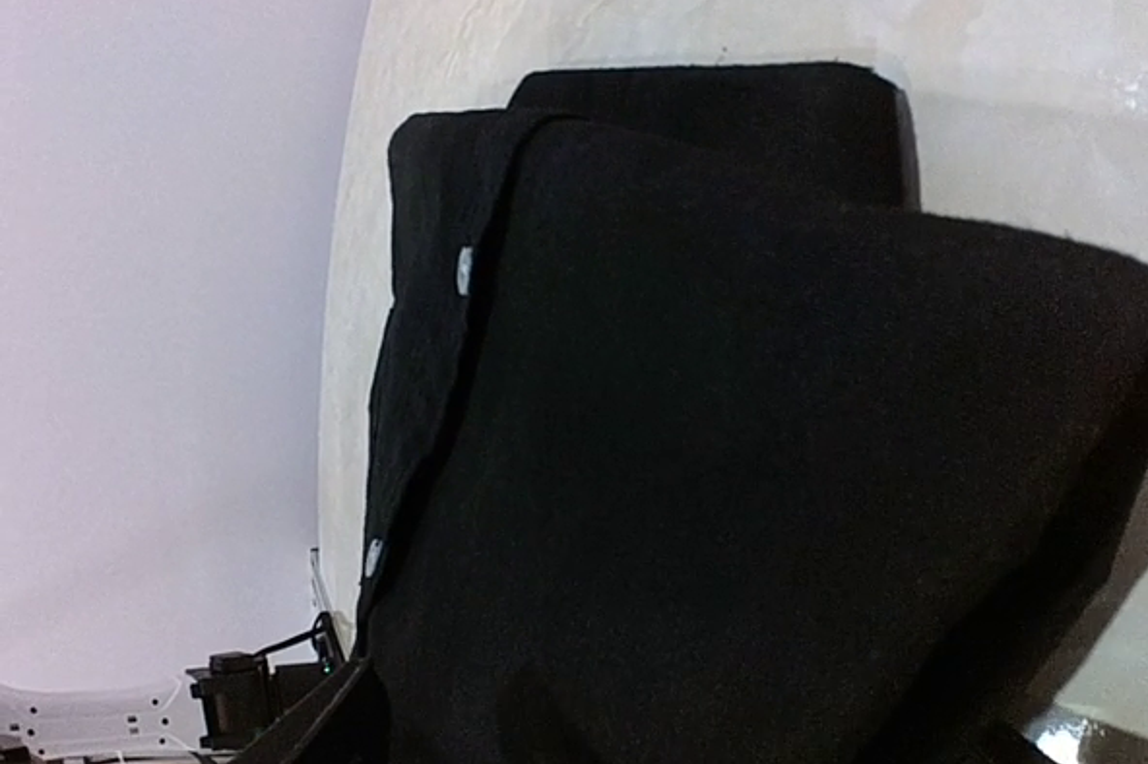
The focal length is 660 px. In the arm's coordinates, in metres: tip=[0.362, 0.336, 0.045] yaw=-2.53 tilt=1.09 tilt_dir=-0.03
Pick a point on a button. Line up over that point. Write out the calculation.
Button: at (468, 253)
Where the gripper would land: (647, 695)
Gap right in the image ≈ -0.059 m
Gap up in the image ≈ 0.084 m
Image right, in the arm's axes = (cos(yaw), sin(yaw)) = (cos(-2.53), sin(-2.53)) = (-0.819, -0.574)
Image up, in the arm's axes = (-sin(yaw), cos(yaw)) = (0.574, -0.819)
Move = gap right × image right + gap up × image up = -0.059 × (-0.819, -0.574) + 0.084 × (0.574, -0.819) = (0.097, -0.035) m
Target = tip + move = (0.362, 0.336) + (0.097, -0.035) = (0.459, 0.301) m
Distance to move = √(0.097² + (-0.035)²) = 0.103 m
Lined up already (within 0.02 m)? 0.103 ≥ 0.02, so no
